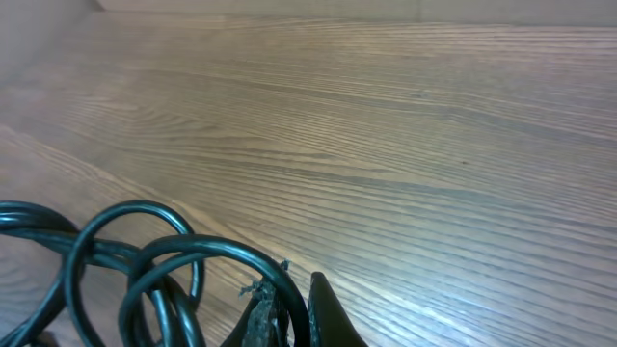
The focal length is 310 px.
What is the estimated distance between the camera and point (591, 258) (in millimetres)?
248

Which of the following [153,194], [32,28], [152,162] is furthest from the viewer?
[32,28]

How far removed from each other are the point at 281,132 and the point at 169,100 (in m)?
0.23

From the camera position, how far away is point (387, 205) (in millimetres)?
318

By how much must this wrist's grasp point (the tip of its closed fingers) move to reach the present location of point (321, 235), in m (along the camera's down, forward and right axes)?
(0.030, 0.226, 0.016)

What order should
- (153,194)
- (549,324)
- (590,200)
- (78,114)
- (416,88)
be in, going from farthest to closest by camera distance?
1. (78,114)
2. (153,194)
3. (416,88)
4. (590,200)
5. (549,324)

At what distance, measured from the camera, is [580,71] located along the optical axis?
339mm

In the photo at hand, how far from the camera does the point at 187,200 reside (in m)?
0.39

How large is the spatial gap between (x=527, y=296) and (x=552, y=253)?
0.142 ft

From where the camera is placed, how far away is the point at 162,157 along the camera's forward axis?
1.478 feet

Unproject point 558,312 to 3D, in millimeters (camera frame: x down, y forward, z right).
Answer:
(107, 235, 192)

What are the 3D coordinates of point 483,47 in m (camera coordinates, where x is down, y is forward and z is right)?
(-0.159, 0.396, 0.227)

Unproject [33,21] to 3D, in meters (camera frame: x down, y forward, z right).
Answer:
(-0.363, 0.749, -0.658)

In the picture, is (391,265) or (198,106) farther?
(198,106)

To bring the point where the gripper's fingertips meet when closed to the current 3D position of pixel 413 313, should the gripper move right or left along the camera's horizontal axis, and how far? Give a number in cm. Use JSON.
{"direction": "right", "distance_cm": 9.0}

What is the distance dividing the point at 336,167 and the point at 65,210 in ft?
1.31

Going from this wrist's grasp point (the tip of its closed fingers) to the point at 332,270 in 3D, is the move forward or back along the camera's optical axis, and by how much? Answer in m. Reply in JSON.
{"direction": "forward", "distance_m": 0.204}

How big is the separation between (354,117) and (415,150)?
8.9 cm

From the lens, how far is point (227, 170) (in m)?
0.40

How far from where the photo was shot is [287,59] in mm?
494

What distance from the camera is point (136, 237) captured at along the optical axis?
385 millimetres

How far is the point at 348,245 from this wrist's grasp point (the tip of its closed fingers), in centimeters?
22.0

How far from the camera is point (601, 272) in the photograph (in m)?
0.24

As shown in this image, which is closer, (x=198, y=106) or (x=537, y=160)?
(x=537, y=160)

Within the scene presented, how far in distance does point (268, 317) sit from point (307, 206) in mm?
279

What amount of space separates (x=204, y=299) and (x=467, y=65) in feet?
1.34

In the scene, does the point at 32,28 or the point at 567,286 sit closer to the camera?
the point at 567,286
